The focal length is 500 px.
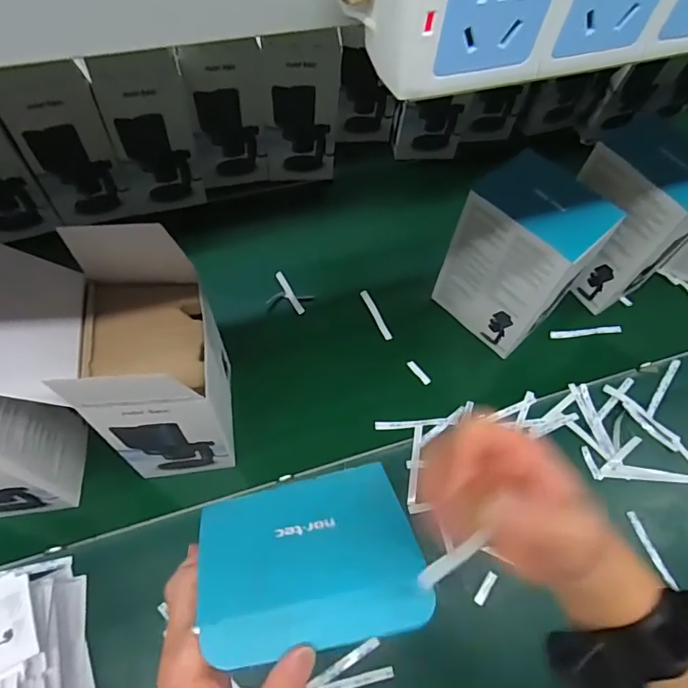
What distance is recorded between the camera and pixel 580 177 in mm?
695

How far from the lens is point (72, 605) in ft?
1.782

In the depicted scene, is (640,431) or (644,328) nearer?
(640,431)

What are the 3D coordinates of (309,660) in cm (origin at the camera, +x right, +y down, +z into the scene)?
(-2.0, 18.2, 28.7)

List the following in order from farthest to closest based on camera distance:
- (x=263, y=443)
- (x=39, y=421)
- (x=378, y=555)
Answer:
(x=263, y=443) > (x=39, y=421) > (x=378, y=555)

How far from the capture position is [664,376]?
2.407ft

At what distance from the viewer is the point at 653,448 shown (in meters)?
0.680

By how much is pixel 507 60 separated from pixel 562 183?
0.515m

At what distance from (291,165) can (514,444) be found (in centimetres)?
71.0

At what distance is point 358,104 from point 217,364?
1.855 feet

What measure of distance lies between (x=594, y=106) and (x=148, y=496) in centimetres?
103.3

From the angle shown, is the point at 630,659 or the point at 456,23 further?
the point at 630,659

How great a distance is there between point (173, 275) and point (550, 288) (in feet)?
1.413

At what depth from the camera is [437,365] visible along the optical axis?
0.824m

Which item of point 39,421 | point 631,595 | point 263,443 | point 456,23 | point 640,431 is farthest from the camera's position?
point 263,443

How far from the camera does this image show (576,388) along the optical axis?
0.714 meters

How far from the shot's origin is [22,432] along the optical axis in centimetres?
49.3

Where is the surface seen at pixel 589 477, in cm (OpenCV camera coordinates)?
(32.7, 17.8, 66.1)

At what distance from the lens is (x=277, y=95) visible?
0.748 m

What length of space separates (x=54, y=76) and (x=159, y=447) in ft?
1.578

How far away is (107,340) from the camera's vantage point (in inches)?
18.84

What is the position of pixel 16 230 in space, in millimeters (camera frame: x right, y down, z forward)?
(-510, -176, 774)

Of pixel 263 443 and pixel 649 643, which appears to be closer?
pixel 649 643
